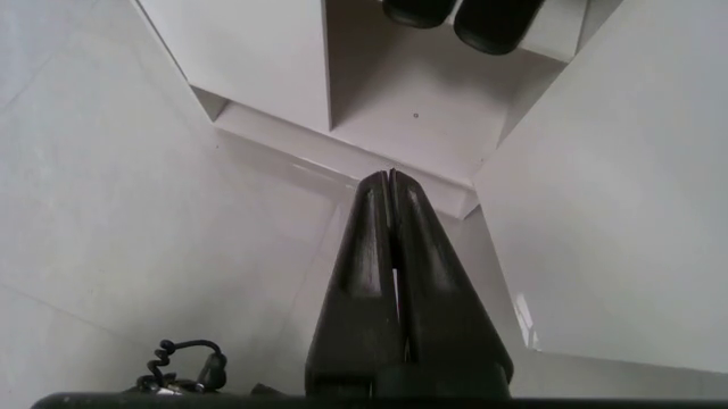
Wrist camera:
Query: Depth estimate for point <152, 264>, please.
[A] 43 cm
[B] 75 cm
Result: [B] 75 cm
Query: Depth estimate for point <46, 50>, please.
[A] 597 cm
[B] 95 cm
[C] 324 cm
[D] 176 cm
Result: [B] 95 cm
Query: Depth estimate for point <457, 240>, please.
[A] 362 cm
[B] 167 cm
[C] 77 cm
Result: [C] 77 cm
Query: Depth estimate for point <208, 340>, please.
[A] 15 cm
[B] 71 cm
[C] 32 cm
Result: [B] 71 cm
Query: Depth estimate for point <412, 124>, please.
[A] 34 cm
[B] 17 cm
[C] 71 cm
Result: [C] 71 cm
Query: Depth estimate for point <320, 139>, please.
[A] 83 cm
[B] 131 cm
[C] 331 cm
[D] 208 cm
Result: [A] 83 cm
Query: What's the distance to point <126, 280> from the camera position?
[A] 74 cm
[B] 49 cm
[C] 112 cm
[D] 32 cm
Result: [A] 74 cm
